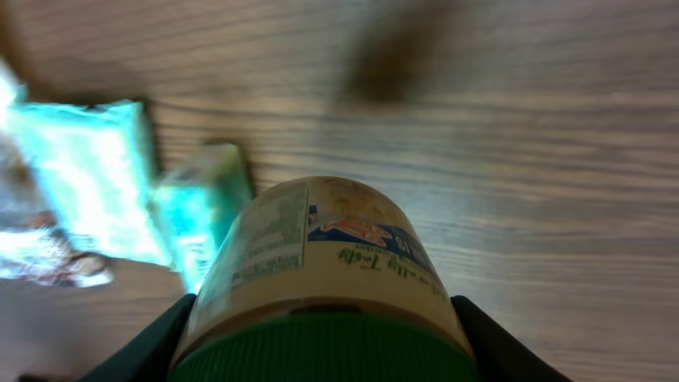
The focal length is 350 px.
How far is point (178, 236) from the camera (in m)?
0.166
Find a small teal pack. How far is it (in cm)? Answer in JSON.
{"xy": [204, 191], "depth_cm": 15.7}
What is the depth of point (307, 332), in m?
0.061
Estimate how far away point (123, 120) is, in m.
0.177
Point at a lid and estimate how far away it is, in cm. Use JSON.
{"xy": [310, 346], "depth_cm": 5.9}
